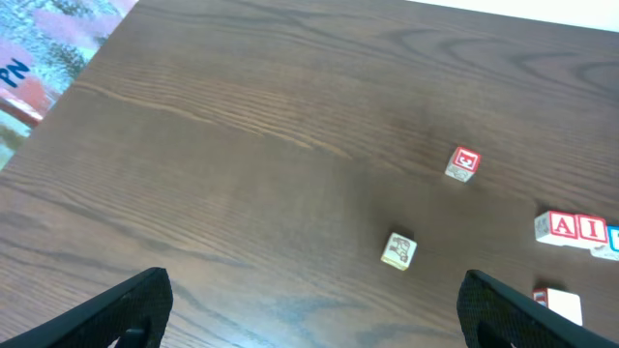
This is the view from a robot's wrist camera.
Teleop here, how wide is the block near (400, 246) so I can set the jaws (cm)? Leave out the unit.
3.1

what depth is the block near (400, 246) at
(in cm) Leave out the unit.
36.2

